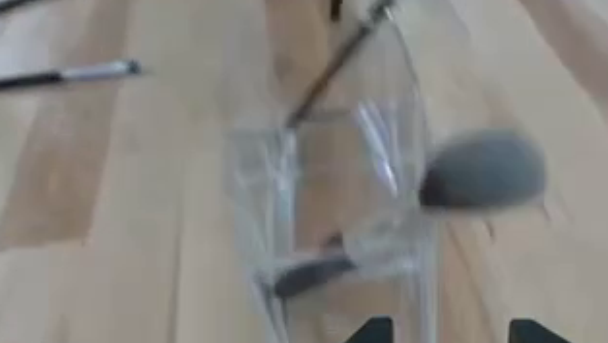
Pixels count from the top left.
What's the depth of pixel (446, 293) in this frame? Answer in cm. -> about 24.7cm
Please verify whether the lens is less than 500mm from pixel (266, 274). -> yep
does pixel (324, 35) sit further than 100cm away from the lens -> nope
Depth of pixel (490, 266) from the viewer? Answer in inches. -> about 10.0in
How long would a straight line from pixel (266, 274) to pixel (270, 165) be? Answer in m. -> about 0.072m
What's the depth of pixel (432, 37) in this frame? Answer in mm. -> about 398mm
